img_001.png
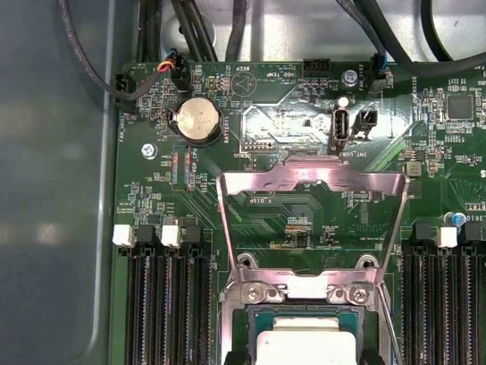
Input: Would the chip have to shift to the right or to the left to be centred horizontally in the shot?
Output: Left
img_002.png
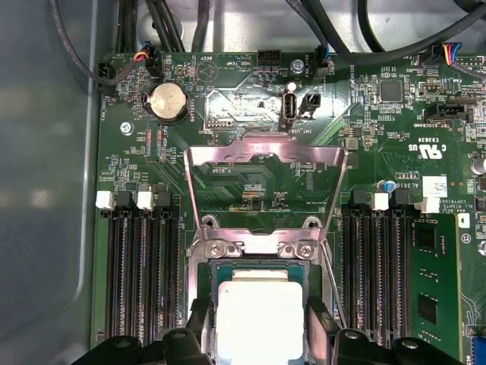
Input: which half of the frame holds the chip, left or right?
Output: Right
